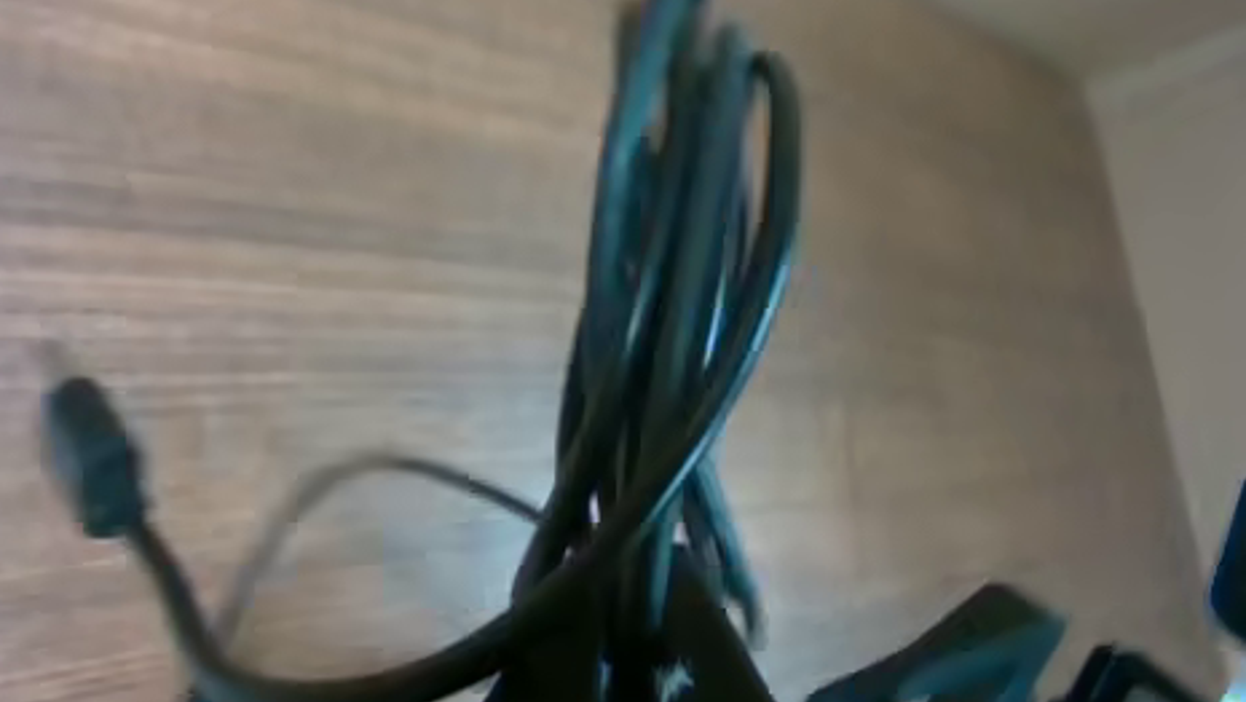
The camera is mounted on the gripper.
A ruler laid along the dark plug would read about 4.3 cm.
